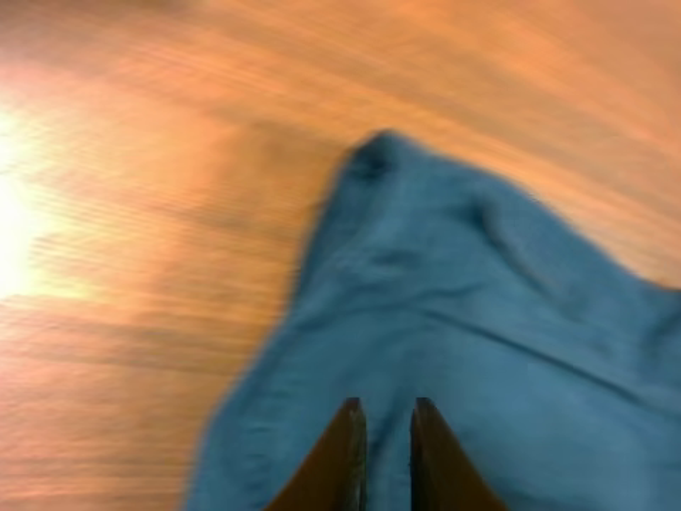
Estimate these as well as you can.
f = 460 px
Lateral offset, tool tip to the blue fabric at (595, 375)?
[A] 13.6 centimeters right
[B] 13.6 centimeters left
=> A
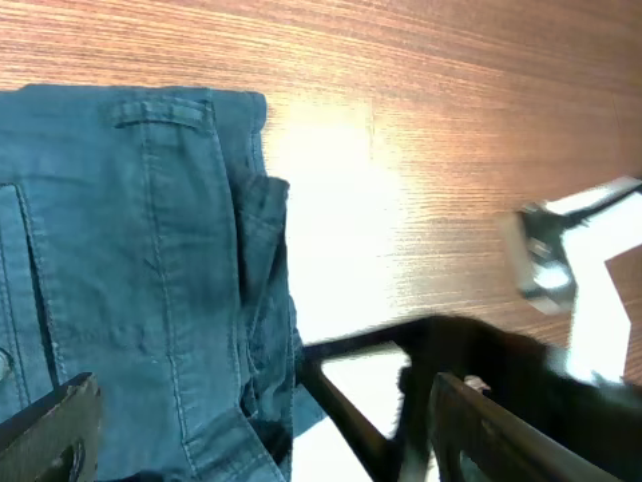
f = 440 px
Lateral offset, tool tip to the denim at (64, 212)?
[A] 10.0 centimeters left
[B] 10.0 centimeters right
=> A
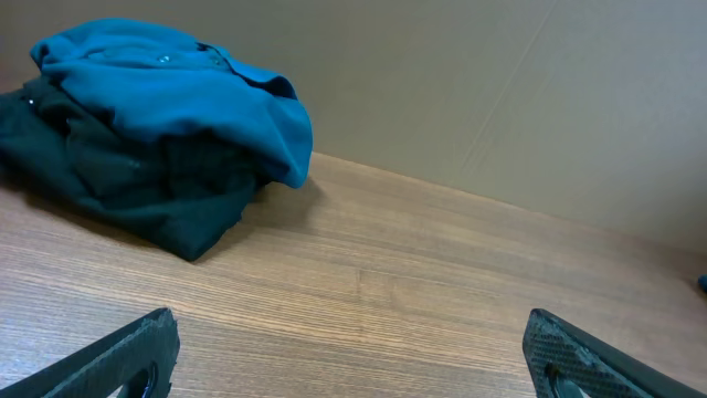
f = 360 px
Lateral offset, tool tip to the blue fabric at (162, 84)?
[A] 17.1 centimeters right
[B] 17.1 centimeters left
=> B
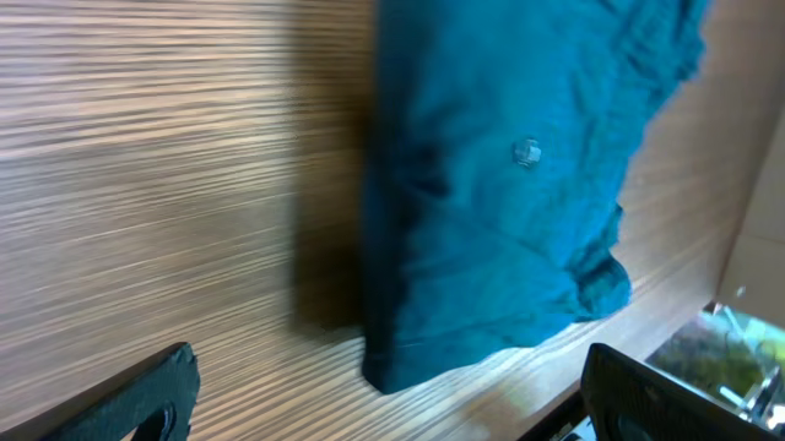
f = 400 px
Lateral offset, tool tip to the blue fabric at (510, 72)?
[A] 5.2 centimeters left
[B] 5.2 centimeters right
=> B
